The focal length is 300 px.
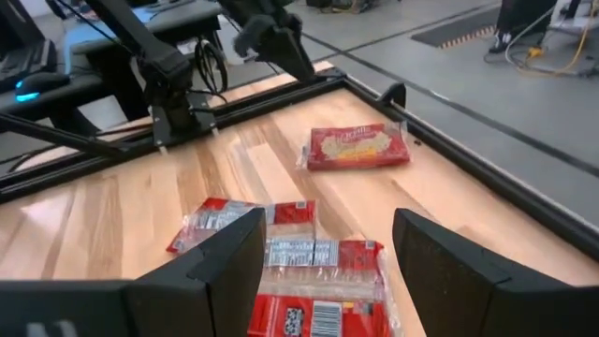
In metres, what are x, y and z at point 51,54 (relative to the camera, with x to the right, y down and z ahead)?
(-0.822, -0.379, 0.973)

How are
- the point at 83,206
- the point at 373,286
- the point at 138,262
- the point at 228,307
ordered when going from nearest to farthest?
the point at 228,307
the point at 373,286
the point at 138,262
the point at 83,206

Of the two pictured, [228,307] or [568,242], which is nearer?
[228,307]

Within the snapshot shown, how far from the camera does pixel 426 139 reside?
0.51 metres

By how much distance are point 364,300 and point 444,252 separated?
0.21 metres

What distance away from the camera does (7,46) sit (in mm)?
1191

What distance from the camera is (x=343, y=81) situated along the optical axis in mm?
717

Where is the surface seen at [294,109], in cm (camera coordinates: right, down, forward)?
(-2.1, -14.0, 67.9)

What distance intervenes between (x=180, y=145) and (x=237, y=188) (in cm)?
21.4

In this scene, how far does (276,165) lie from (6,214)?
480mm

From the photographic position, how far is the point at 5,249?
457mm

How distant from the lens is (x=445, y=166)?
1.492 feet

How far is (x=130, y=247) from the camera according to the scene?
424 millimetres

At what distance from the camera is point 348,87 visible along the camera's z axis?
0.71 m

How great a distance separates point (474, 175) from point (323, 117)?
308 mm

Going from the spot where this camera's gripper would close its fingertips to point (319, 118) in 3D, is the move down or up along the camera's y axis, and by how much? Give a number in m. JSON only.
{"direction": "up", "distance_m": 0.129}

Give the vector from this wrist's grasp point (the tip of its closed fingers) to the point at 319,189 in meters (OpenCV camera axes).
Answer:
(0.014, 0.009, 0.353)

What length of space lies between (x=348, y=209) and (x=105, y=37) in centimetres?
83.5

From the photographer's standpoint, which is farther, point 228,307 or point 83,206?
point 83,206

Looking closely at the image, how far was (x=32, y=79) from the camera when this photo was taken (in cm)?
78.7

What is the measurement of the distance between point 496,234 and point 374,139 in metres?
0.24

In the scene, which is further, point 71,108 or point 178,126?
point 71,108

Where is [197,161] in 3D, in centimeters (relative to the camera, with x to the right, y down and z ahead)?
(-20.2, -1.9, 57.1)

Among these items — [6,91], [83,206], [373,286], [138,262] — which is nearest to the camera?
[373,286]

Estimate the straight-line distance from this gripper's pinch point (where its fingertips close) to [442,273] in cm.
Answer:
4.3

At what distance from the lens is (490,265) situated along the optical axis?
2.56 inches

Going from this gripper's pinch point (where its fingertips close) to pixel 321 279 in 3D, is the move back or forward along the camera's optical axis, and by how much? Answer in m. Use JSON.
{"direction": "forward", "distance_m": 0.174}
